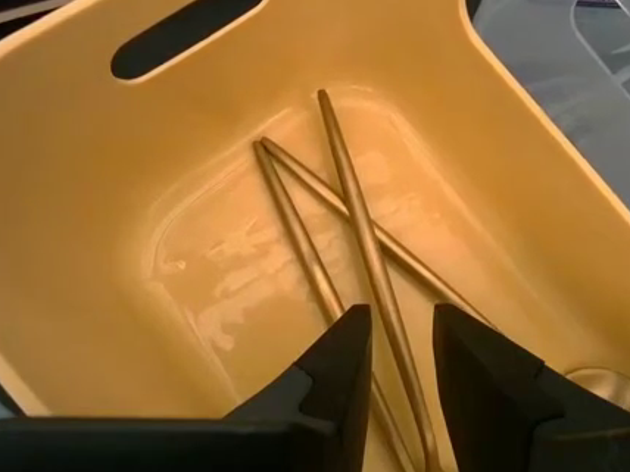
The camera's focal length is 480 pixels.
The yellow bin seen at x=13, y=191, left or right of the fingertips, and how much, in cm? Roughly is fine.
left 8
